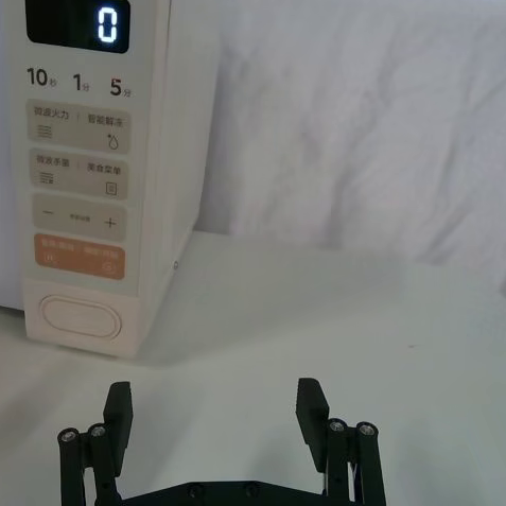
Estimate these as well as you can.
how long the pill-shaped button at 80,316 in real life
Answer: 6 cm
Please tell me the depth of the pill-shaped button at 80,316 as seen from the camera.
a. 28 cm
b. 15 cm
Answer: a.
